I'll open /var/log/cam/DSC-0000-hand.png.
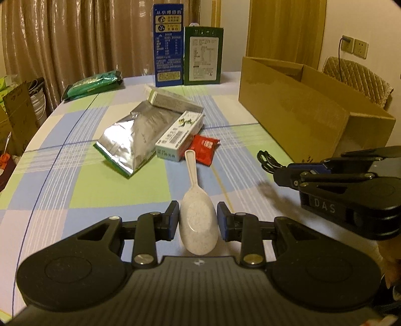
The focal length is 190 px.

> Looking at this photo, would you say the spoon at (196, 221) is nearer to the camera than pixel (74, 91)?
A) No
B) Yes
B
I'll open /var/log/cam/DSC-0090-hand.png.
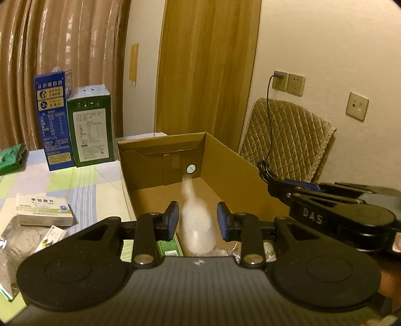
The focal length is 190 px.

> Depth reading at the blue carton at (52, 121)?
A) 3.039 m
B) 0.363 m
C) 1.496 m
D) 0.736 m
B
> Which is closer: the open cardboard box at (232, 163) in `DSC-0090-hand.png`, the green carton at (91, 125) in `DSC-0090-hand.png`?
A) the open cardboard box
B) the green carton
A
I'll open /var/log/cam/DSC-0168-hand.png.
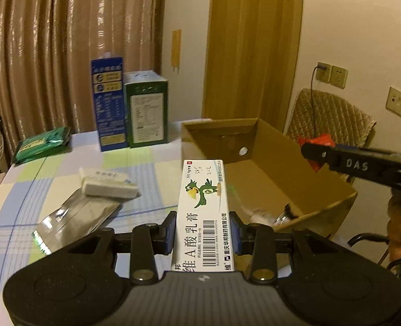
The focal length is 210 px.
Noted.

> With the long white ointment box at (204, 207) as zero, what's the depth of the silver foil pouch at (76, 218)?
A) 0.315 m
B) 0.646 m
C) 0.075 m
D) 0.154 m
D
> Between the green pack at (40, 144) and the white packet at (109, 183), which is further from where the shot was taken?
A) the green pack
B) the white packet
A
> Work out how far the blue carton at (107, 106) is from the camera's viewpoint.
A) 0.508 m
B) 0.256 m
A
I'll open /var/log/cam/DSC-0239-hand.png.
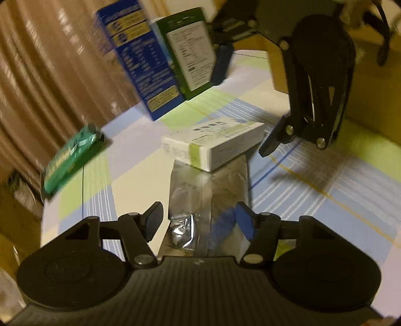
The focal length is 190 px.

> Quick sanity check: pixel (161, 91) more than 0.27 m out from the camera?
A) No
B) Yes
B
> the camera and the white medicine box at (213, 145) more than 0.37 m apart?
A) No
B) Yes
A
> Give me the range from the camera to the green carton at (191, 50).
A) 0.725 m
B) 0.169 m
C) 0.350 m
C
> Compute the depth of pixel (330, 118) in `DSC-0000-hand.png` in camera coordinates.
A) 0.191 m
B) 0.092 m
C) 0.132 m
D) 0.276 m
A
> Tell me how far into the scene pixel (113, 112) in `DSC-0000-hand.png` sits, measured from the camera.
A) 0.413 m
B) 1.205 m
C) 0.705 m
A
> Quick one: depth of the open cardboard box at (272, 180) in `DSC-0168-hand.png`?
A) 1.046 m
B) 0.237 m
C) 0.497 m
C
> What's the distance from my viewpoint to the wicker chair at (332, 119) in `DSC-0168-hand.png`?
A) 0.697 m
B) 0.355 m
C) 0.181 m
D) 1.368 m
A
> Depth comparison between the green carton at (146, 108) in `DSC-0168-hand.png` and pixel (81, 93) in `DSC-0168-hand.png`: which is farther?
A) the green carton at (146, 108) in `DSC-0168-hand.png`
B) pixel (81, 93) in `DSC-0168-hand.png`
B
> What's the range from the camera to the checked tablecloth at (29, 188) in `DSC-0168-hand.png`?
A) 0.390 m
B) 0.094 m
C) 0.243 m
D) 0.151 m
A
